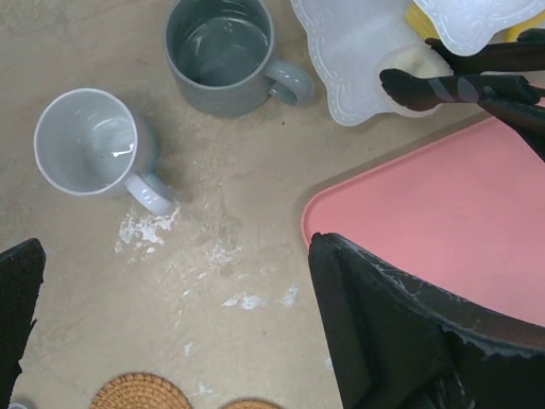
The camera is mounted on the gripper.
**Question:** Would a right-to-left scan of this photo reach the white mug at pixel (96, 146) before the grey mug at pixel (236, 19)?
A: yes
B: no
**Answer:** B

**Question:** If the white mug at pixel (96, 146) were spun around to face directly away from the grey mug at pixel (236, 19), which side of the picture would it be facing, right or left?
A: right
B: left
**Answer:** B

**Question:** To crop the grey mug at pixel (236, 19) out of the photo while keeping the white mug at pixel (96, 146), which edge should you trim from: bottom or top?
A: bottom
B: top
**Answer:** B

